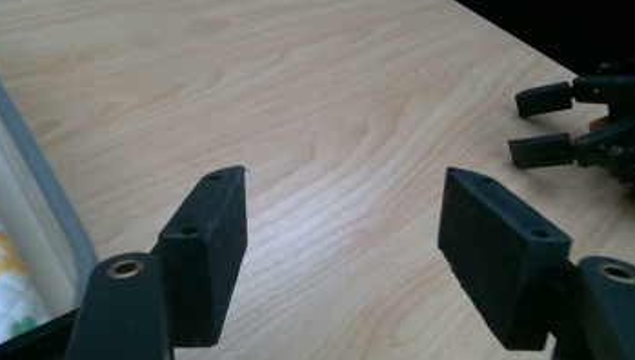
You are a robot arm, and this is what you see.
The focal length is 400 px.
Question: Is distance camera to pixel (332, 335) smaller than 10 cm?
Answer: No.

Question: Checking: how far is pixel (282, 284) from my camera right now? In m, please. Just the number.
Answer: 0.205

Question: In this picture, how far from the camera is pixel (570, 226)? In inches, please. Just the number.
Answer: 11.0

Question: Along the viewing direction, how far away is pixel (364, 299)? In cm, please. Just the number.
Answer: 21.0

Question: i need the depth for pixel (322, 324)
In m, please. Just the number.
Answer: 0.196

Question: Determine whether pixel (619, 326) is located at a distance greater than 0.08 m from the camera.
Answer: No.

